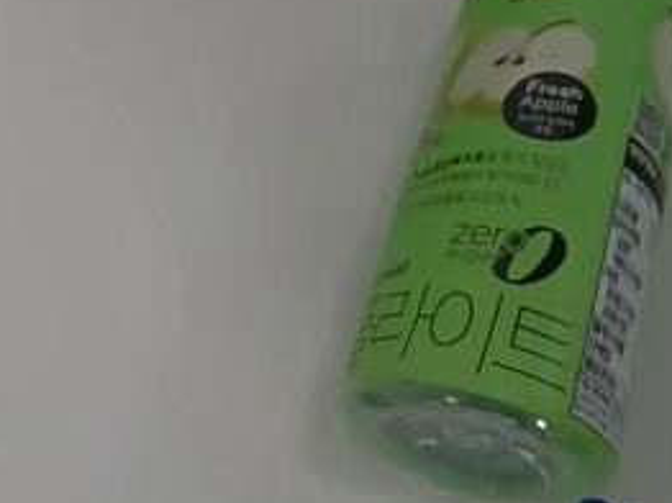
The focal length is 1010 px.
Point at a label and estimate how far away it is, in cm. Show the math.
Location: (527, 175)
Edges: (428, 120), (666, 184)
Apparent size = √((666 - 428)² + (184 - 120)²) = 246 px
Real size ≈ 5.8 cm
Depth = focal length · real size / apparent size = 1010 · 5.8 / 246 = 23.8 cm
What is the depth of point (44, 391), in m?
0.300
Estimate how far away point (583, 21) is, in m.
0.247
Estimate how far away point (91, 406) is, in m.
0.294
